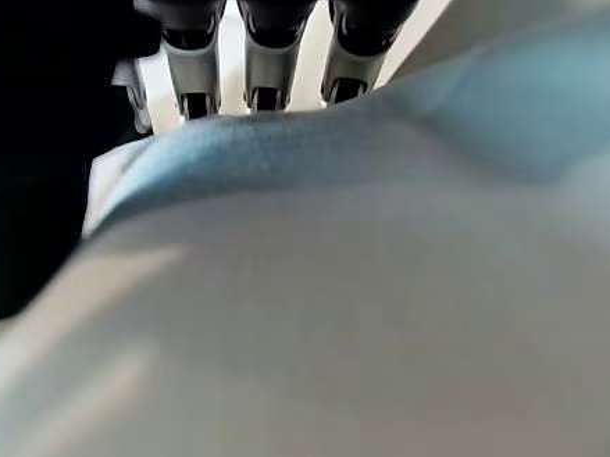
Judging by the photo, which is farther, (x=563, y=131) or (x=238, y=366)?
(x=563, y=131)

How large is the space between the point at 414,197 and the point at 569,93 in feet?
0.159

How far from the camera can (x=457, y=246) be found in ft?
0.290

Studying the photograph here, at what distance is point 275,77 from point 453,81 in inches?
2.93

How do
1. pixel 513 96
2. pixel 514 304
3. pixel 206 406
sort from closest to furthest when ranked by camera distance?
pixel 206 406, pixel 514 304, pixel 513 96

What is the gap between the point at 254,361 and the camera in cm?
6.6

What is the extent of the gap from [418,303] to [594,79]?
0.073 metres

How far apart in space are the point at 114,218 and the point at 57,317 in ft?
0.078

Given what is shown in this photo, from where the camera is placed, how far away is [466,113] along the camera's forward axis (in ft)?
0.372

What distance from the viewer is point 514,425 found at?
0.213 feet

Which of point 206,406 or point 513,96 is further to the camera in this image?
point 513,96

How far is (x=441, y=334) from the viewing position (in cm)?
7.4

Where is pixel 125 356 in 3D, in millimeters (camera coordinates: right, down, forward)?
(-29, 21, 64)

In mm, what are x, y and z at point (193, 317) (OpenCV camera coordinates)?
(-19, 15, 69)

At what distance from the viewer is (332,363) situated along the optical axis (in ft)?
0.223

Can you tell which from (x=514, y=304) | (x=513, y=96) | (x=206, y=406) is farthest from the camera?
(x=513, y=96)

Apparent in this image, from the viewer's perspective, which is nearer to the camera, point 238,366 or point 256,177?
point 238,366

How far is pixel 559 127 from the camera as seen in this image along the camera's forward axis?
10.7 centimetres

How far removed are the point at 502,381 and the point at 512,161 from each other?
0.055m

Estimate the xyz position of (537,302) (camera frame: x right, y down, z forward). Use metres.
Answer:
(0.042, 0.014, 0.085)

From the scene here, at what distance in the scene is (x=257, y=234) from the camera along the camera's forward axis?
3.23 inches

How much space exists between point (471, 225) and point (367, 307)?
0.100 ft

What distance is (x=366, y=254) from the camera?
8.3 centimetres
